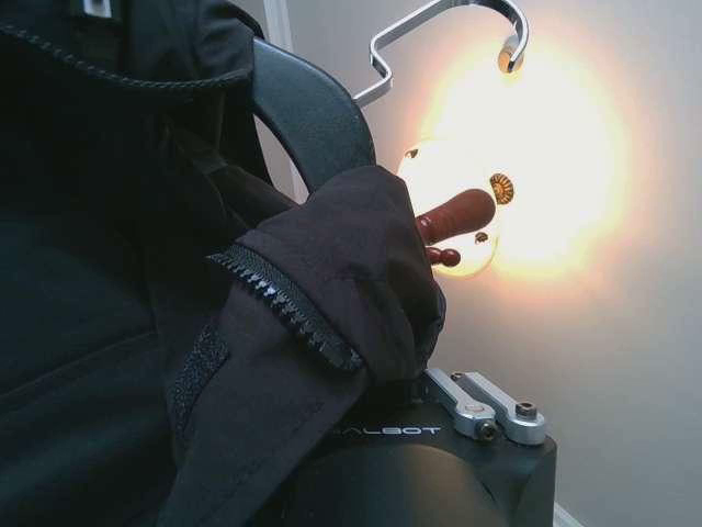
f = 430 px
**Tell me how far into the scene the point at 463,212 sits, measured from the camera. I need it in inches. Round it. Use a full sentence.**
The camera sees the point at 463,212 at a depth of 32in.

